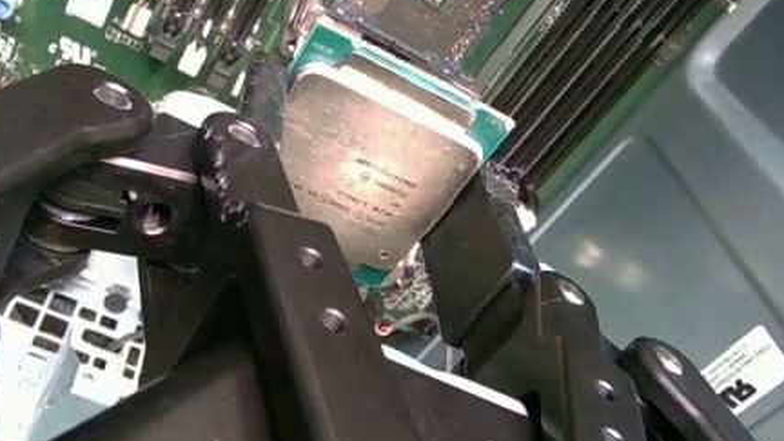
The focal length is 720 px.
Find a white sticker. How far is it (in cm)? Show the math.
Pixel: (752, 367)
Endpoints: (731, 347), (766, 395)
Size in pixels = √((766 - 731)² + (395 - 347)²) = 59 px
Physical size ≈ 1.5 cm
Depth = focal length × physical size / size in pixels = 720 × 1.5 / 59 = 18.3 cm
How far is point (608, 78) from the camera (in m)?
0.252
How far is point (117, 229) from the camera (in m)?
0.109
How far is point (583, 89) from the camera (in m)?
0.254
